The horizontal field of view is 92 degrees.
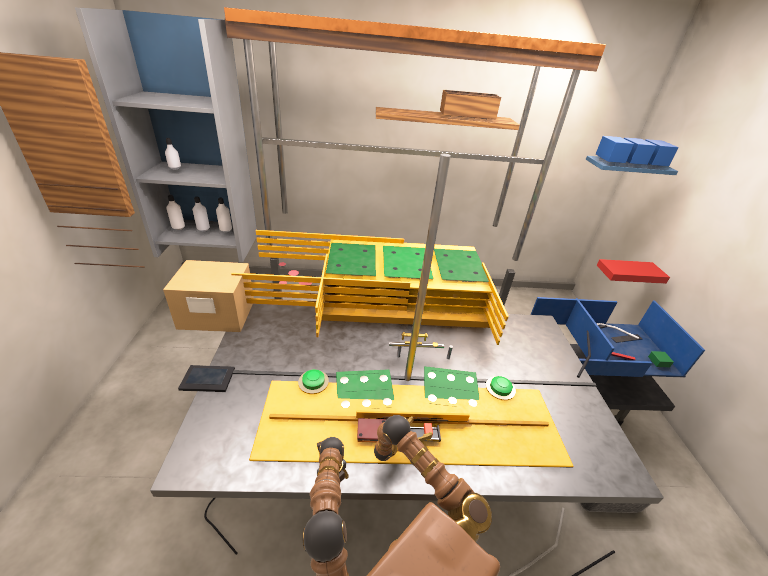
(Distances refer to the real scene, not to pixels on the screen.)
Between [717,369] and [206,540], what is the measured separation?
3.37 metres

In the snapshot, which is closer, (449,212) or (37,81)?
(37,81)

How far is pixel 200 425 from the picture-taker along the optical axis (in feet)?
5.40

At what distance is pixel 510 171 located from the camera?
328.7 centimetres

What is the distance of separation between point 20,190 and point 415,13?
2832 mm

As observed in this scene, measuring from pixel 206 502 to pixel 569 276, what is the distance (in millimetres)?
4019

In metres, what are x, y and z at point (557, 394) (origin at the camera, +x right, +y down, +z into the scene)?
(0.906, 0.556, 1.953)

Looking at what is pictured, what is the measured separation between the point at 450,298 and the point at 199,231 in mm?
1935

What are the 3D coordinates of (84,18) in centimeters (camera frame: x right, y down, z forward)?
(-152.0, -136.8, 189.9)

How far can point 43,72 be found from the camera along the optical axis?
5.861 ft

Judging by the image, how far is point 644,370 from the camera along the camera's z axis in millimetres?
2254

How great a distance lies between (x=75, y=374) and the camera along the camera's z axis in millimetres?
2558

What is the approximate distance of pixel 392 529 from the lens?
7.026ft

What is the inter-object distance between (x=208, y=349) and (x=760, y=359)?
387.5 cm

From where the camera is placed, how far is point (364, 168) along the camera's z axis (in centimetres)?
349.5

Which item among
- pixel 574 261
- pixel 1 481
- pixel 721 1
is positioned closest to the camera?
pixel 1 481

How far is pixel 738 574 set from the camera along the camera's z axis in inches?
82.45

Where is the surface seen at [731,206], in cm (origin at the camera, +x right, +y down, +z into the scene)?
(232.7, -54.6, 250.4)

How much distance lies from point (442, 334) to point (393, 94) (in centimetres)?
211.7

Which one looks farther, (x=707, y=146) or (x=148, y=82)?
(x=707, y=146)

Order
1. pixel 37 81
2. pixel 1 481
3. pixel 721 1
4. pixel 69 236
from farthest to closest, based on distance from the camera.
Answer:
pixel 721 1
pixel 69 236
pixel 1 481
pixel 37 81

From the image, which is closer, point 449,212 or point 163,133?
point 163,133

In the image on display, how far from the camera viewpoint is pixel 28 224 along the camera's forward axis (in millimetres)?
2140
